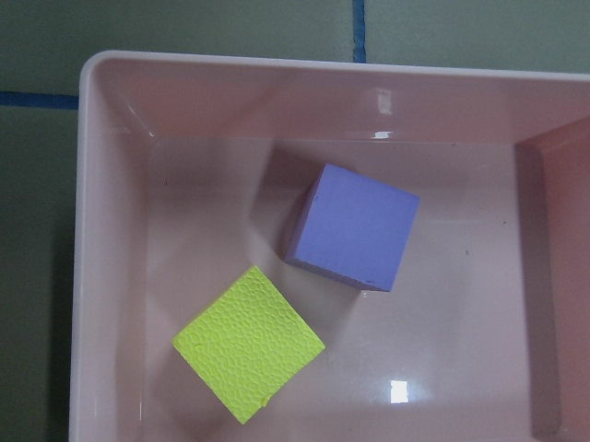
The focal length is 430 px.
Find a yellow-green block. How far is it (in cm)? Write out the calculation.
Pixel: (249, 343)
Edges: (206, 382), (291, 306)
Size in the image = √((291 − 206)² + (382 − 306)²) = 114 px
True size ≈ 6.1 cm
Distance = focal length × true size / size in the image = 430 × 6.1 / 114 = 23.0 cm
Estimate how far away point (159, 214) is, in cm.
29.6
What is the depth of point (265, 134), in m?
0.308
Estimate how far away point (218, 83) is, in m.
0.233
